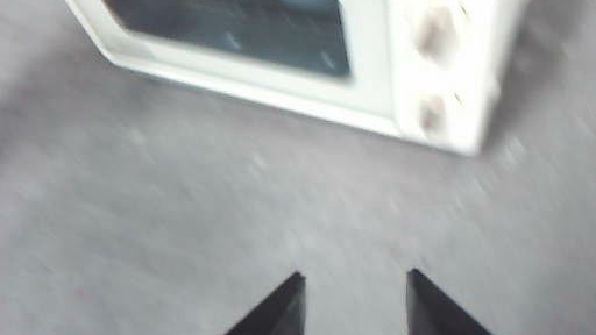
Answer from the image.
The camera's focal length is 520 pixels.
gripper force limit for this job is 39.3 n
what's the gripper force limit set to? 39.3 n
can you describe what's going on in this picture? a white appliance with a dark window and knobs on its right side sits on a grey surface, partly cut off by the top of the frame. two dark gripper fingers poke in at the bottom, and the surface between them and the appliance looks empty.
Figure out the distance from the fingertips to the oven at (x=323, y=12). approximately 27cm
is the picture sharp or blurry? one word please blurry
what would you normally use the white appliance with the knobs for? it looks like a toaster oven or microwave, so it's normally used for heating or cooking food.
